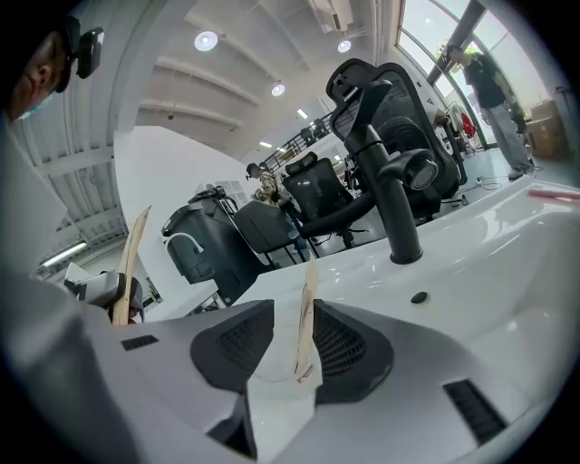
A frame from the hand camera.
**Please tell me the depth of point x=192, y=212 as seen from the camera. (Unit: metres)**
~0.895 m.

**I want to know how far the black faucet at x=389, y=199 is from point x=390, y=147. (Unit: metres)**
~0.647 m.

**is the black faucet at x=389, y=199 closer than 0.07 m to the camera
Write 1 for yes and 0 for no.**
0

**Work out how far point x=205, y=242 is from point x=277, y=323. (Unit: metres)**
~0.967 m.

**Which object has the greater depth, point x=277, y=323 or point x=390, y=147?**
Point x=390, y=147.

